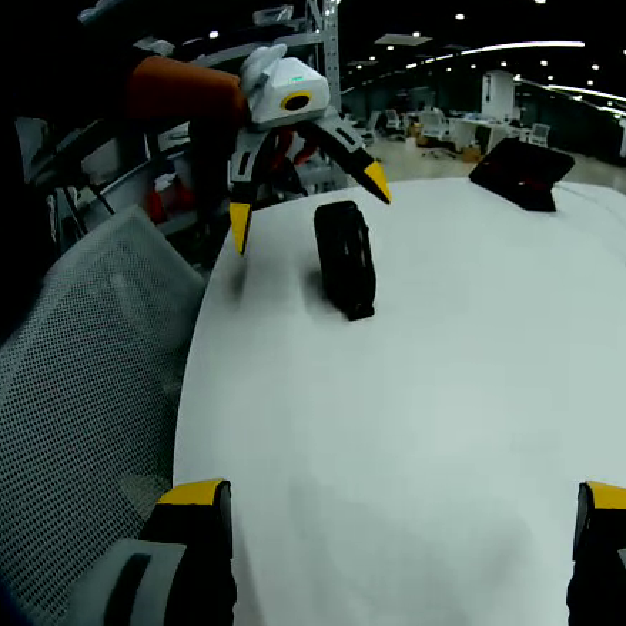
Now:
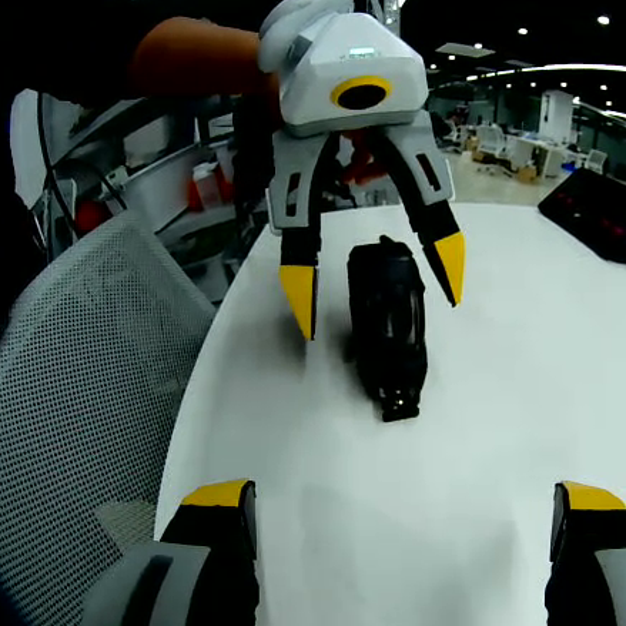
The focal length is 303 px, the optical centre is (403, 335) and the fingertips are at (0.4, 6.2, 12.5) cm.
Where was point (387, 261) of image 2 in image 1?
[339, 212]
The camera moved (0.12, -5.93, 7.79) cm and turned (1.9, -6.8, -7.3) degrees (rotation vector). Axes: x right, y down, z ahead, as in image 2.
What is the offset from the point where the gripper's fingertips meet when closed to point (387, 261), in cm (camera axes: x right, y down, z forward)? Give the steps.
Match in image 1: (339, 212)
Lens distortion: too large to triangulate
Depth ~ 17.5 cm
Right of the camera = (x - centre x) * depth / focal length = (387 - 403) * 17.5 / 303 = -0.9 cm
Down from the camera = (y - centre y) * depth / focal length = (261 - 335) * 17.5 / 303 = -4.3 cm
Offset = (right, down, depth) - fingertips = (-0.9, -4.3, 17.5) - (0.4, 6.2, 12.5) = (-1.3, -10.5, 5.0) cm
If I closed now, would that point be between the fingertips? no
